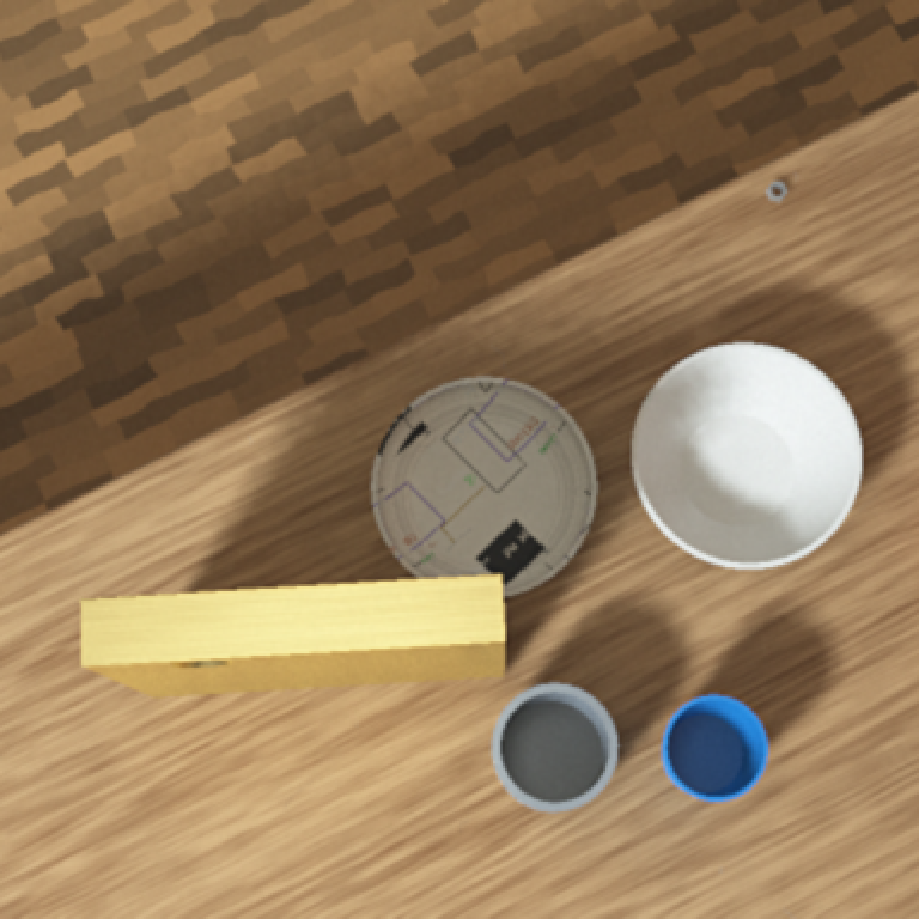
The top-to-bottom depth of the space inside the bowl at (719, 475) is 39 millimetres.
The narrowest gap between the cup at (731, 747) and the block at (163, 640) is 85 millimetres.
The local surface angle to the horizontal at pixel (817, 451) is 54°.
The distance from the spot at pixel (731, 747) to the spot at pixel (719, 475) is 144 millimetres.
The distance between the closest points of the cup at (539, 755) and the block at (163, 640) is 16 millimetres.
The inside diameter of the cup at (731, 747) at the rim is 48 millimetres.
